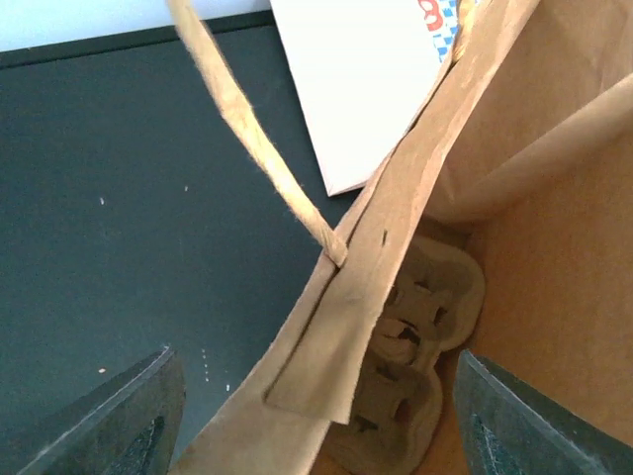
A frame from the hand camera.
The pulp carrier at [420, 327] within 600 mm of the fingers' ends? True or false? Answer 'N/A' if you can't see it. true
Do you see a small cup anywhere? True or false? false
